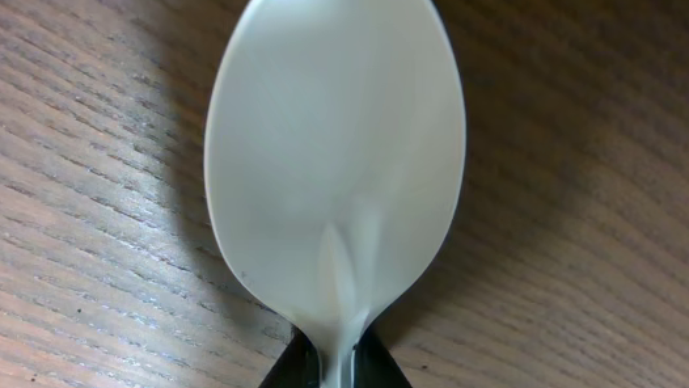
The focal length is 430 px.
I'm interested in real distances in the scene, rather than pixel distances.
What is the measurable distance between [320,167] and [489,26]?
33 mm

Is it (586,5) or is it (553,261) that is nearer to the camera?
(586,5)

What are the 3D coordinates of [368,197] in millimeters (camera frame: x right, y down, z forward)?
(4, 1, 74)

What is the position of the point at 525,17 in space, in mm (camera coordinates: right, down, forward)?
(27, -26, 63)

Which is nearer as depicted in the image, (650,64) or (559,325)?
(650,64)

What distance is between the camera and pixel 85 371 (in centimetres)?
9.7

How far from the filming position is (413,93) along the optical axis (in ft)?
0.220

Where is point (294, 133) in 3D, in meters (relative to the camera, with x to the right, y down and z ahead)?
(-0.008, -0.010, 0.069)

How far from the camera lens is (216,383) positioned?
100 millimetres

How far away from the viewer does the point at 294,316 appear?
85 millimetres

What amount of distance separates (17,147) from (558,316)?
0.362ft

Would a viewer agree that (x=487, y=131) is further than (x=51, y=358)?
No

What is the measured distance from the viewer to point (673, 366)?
0.103 m

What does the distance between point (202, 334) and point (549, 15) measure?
0.291ft

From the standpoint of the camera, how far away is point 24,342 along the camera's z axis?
0.092 metres

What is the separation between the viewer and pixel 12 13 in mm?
60

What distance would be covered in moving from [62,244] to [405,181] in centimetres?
6.6

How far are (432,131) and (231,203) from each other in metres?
0.036

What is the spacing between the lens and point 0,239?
7.8 centimetres

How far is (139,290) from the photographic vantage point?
0.281 ft
